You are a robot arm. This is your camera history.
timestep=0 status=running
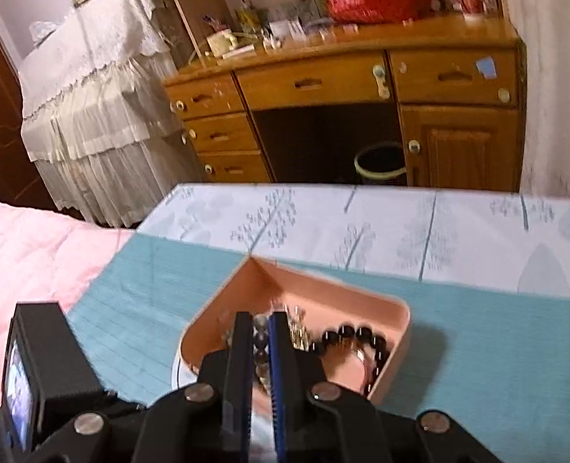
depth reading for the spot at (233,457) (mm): 66
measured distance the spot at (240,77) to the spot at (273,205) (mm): 723
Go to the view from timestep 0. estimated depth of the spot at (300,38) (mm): 998
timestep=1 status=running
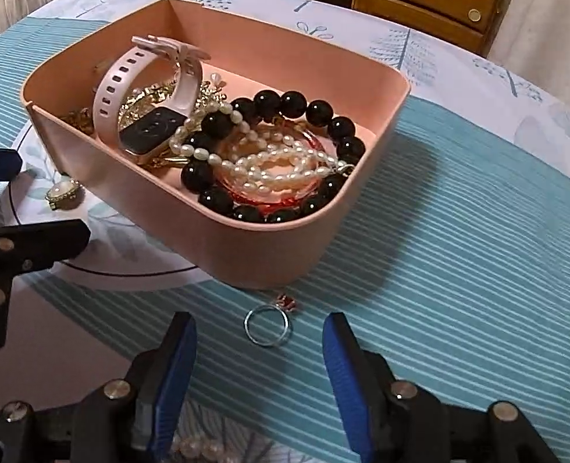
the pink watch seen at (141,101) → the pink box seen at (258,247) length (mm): 130
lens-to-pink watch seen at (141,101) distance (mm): 183
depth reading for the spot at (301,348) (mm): 131
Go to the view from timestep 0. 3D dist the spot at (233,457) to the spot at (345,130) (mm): 1478
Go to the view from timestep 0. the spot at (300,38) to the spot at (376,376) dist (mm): 1028
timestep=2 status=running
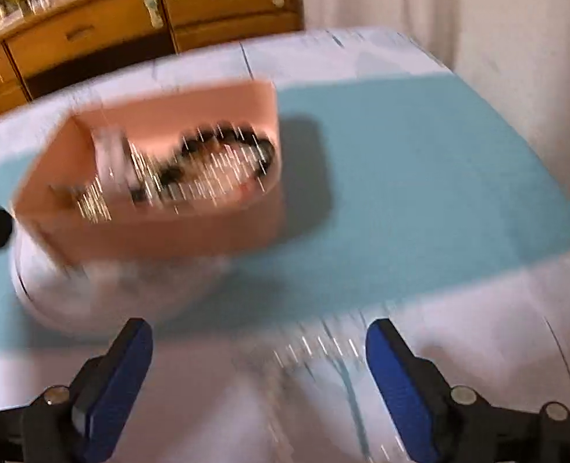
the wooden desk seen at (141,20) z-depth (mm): 765
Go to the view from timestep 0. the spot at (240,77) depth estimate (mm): 1049
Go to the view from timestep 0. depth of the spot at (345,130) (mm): 1440
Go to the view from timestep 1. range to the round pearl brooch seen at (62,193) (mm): 154
